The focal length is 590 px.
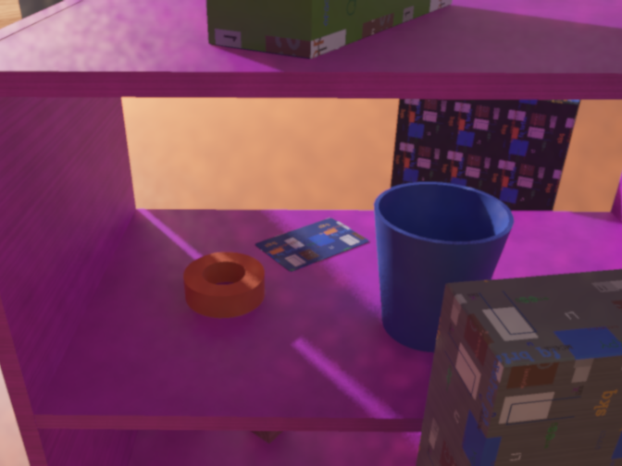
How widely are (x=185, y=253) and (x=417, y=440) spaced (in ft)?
0.95

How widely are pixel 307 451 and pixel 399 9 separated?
1.335 feet

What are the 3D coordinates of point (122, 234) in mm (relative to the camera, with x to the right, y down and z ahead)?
(-166, 1, 516)

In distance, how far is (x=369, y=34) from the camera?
30.9 cm

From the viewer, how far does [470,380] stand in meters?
0.24

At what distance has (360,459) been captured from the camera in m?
0.56

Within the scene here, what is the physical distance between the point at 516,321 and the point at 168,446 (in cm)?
42.6

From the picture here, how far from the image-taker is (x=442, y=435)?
274 mm

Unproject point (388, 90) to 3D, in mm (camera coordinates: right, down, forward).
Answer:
(32, -60, 249)

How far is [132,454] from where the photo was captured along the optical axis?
21.71 inches

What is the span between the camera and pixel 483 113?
24.83 inches

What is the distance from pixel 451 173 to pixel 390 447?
0.993 feet

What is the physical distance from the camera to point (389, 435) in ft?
1.92

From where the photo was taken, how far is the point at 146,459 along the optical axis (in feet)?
1.79

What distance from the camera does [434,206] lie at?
416mm

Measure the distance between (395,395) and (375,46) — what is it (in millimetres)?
201

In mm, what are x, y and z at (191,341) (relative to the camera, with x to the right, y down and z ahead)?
(-80, 73, 395)
